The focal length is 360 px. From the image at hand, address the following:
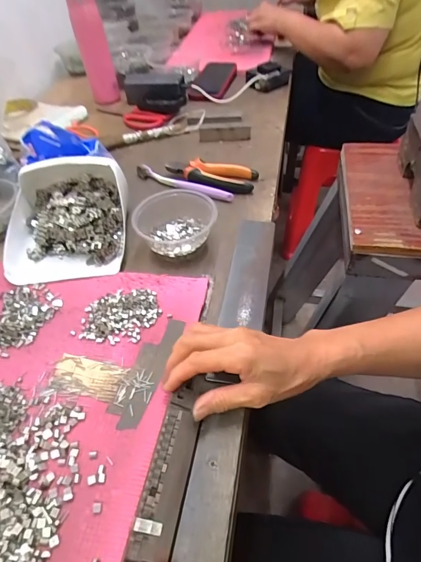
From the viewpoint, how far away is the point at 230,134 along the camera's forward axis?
676 millimetres

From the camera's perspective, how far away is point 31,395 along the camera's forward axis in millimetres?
355

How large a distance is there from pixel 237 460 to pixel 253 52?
99.2 centimetres

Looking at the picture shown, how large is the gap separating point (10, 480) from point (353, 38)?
105.9 cm

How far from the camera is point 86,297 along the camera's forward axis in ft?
1.420

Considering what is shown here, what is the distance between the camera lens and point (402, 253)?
0.525 m

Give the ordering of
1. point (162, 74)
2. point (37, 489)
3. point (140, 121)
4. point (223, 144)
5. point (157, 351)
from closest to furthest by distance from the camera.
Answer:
point (37, 489) < point (157, 351) < point (223, 144) < point (140, 121) < point (162, 74)

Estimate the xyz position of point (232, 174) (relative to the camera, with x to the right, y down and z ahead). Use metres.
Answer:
(0.036, -0.172, 0.589)

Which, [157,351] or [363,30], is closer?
[157,351]

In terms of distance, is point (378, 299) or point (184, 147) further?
point (184, 147)

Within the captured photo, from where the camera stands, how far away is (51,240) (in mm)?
477

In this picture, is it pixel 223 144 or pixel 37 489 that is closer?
pixel 37 489

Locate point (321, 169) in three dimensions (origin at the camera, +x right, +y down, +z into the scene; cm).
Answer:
(42.5, -42.5, 139.0)

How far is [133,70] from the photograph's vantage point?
0.841m

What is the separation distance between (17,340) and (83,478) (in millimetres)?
172

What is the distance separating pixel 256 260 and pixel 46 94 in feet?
2.954

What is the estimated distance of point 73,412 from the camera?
0.339 metres

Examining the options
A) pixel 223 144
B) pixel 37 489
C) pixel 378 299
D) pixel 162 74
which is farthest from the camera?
pixel 162 74

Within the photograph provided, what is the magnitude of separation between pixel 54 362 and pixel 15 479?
112 mm

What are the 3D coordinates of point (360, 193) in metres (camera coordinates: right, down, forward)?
(0.249, -0.146, 0.603)

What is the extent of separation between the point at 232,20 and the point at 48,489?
131.5 centimetres

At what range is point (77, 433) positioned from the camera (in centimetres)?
32.6

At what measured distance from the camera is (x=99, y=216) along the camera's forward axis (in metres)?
0.483
